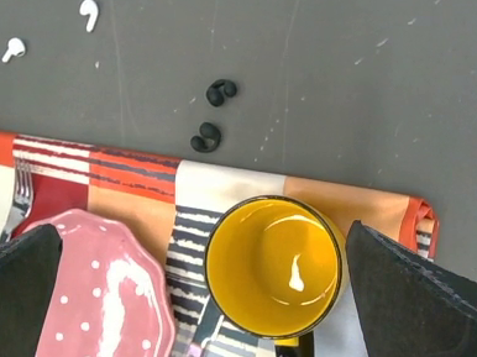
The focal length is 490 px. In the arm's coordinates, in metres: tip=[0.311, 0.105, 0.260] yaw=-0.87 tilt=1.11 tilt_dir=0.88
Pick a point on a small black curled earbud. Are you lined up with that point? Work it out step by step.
Small black curled earbud: pixel (208, 140)
Where the gripper would land, going straight down: (315, 255)
Gap right in the image: about -0.089 m
Gap up in the image: about 0.100 m
Image right, in the arm's axes = (cos(yaw), sin(yaw)) = (cos(-0.87), sin(-0.87)) = (0.645, -0.764)
Image up, in the arm's axes = (-sin(yaw), cos(yaw)) = (0.764, 0.645)
Move = gap right * image right + gap up * image up = -0.089 * (0.645, -0.764) + 0.100 * (0.764, 0.645) = (0.019, 0.132) m
New position = tip + move = (0.311, 0.105) + (0.019, 0.132) = (0.330, 0.237) m
Distance to move = sqrt(0.019^2 + 0.132^2) = 0.133 m
Lined up (within 0.02 m)? 0.133 >= 0.02, so no
